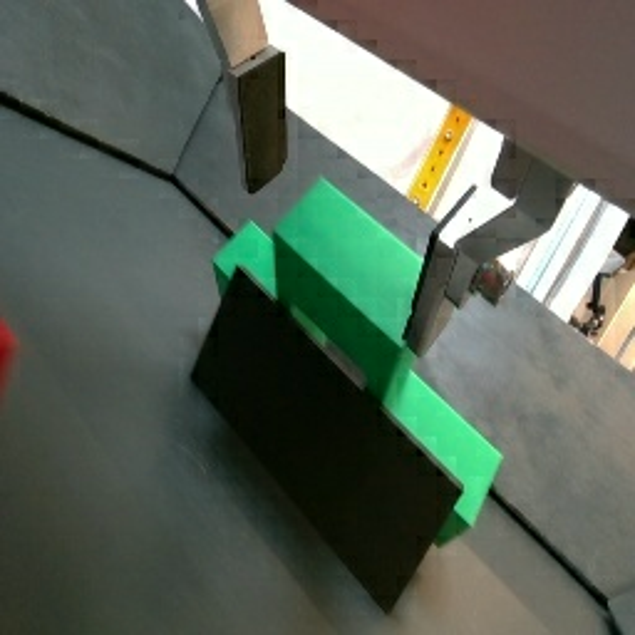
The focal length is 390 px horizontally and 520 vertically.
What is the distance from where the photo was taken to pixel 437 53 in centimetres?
6.6

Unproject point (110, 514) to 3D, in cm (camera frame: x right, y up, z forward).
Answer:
(-5.8, -4.2, 11.1)

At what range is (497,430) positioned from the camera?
374 millimetres

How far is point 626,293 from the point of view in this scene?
291.3cm

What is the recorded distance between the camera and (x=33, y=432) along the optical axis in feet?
0.38

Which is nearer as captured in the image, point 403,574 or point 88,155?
point 403,574

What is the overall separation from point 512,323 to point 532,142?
0.42 metres

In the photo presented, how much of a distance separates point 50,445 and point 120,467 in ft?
0.07

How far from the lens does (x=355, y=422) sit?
158 millimetres

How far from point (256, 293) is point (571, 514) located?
33.8cm

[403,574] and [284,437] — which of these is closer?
[403,574]

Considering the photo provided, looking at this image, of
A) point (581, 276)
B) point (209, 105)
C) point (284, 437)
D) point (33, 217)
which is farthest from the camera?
point (209, 105)

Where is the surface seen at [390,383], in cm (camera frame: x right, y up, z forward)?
(3.1, -1.8, 14.8)

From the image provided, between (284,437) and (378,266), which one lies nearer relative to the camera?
(378,266)

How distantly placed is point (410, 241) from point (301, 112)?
29.3cm

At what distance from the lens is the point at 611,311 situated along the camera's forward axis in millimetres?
2921

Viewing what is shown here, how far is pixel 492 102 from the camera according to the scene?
6.4 cm

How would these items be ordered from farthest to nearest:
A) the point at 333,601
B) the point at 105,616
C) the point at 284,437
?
the point at 284,437, the point at 333,601, the point at 105,616

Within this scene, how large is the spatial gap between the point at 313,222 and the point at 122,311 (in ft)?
0.36

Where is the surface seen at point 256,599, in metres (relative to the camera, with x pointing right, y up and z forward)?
(-0.017, -0.066, 0.121)

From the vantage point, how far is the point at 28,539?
0.307 ft

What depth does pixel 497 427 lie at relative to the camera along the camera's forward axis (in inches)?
14.77

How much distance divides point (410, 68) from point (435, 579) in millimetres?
186
